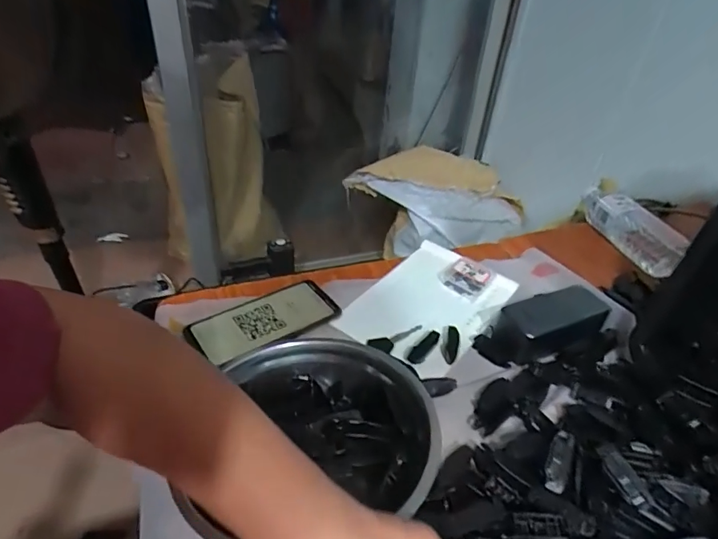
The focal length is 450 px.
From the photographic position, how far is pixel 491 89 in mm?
1279

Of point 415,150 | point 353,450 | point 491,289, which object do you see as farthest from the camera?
point 415,150

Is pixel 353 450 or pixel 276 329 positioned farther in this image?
pixel 276 329

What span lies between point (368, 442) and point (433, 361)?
0.160 m

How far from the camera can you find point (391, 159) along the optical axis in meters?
1.234

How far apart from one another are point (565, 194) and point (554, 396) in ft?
4.811

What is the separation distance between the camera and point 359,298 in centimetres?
55.5

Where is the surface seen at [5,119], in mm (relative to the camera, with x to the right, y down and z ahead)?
(-583, -247, 750)

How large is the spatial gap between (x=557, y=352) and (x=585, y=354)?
0.032m

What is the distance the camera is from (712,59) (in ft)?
4.742

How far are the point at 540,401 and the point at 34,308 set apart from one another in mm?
431

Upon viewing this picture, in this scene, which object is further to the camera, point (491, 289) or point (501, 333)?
point (491, 289)

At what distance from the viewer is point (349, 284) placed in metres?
0.586

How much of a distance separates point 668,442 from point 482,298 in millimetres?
247

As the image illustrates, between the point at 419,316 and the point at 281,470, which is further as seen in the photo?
the point at 419,316

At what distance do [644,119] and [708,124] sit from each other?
0.242 m

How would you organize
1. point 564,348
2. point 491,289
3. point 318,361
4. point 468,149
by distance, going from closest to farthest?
point 318,361 < point 564,348 < point 491,289 < point 468,149

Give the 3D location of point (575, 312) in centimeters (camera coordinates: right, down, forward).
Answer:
(24.8, 4.9, 52.1)

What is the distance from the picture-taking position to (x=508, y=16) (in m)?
1.108

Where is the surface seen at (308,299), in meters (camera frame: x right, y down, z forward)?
(-0.061, 0.036, 0.545)

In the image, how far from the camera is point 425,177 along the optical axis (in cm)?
129.7

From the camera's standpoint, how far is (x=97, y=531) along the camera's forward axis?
0.847m

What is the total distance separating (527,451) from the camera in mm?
392
